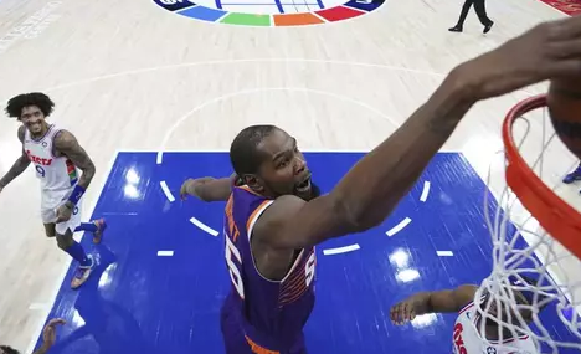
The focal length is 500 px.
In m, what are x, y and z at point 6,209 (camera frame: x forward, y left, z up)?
(4.77, 2.67, -0.30)

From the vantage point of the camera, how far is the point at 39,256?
424cm

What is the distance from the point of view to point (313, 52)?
26.4 feet

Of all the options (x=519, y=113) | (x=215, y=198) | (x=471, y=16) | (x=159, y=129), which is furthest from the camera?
(x=471, y=16)

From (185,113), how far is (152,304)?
3098 millimetres

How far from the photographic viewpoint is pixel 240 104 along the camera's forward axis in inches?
255

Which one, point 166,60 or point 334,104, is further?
point 166,60

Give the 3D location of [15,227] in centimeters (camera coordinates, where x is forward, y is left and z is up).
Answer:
(456, 247, -46)

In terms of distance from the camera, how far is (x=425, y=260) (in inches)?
163

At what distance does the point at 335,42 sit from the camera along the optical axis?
27.7 ft

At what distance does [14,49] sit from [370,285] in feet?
23.6

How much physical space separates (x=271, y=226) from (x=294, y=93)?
542cm

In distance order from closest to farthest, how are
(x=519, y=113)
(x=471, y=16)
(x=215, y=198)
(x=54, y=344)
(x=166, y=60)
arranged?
1. (x=519, y=113)
2. (x=215, y=198)
3. (x=54, y=344)
4. (x=166, y=60)
5. (x=471, y=16)

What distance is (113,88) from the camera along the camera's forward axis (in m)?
6.91

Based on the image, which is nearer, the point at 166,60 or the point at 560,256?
the point at 560,256

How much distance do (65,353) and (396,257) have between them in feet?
8.43

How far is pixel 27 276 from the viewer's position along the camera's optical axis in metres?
4.04

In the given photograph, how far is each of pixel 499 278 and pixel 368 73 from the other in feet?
19.0

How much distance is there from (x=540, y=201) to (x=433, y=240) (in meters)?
3.16

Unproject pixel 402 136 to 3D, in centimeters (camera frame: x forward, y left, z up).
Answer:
(101, -23, 8)

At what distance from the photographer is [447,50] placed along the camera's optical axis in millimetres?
8193

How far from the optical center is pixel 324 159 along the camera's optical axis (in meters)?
5.37

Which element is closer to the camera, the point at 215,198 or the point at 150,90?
the point at 215,198
